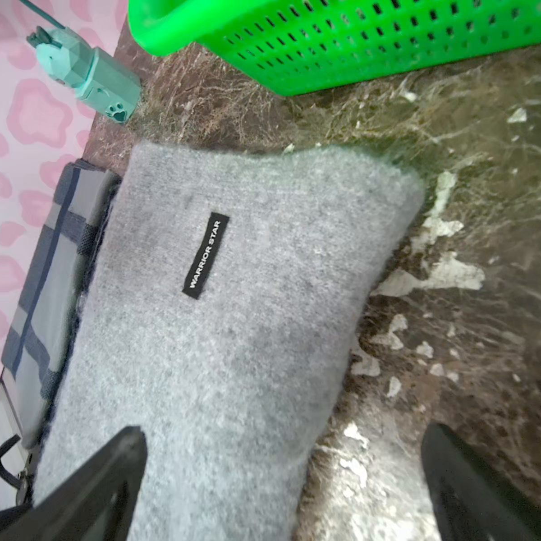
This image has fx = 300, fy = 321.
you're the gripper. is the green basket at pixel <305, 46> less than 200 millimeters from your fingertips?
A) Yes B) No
A) Yes
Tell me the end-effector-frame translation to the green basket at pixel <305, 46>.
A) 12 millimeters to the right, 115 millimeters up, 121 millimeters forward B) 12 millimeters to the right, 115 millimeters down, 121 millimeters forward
A) 12 millimeters to the right, 115 millimeters up, 121 millimeters forward
